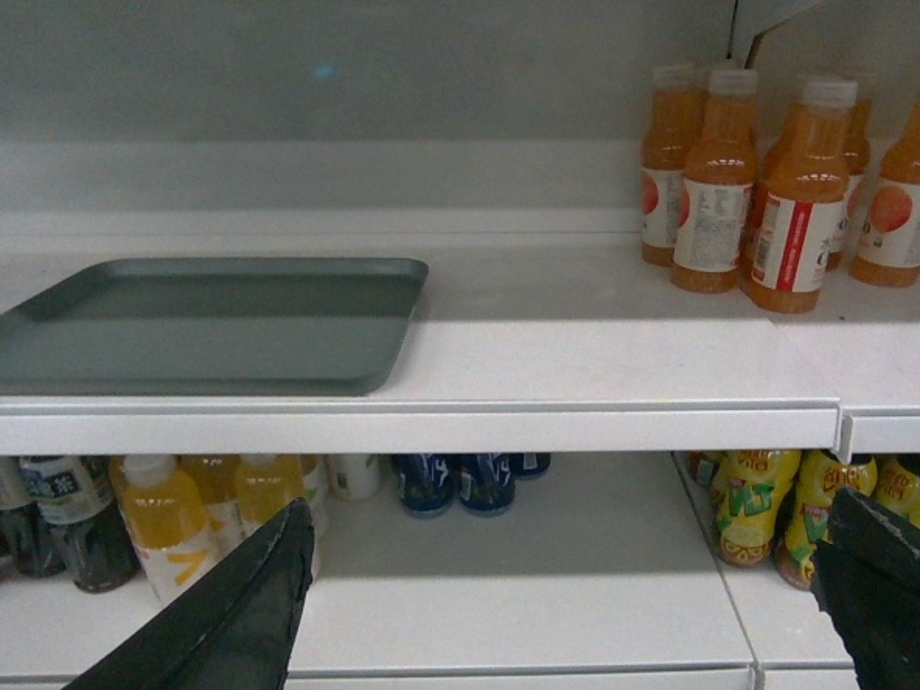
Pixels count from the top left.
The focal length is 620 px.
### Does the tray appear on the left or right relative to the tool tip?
Left.

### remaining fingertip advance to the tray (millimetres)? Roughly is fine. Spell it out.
Three hundred seventy-four millimetres.

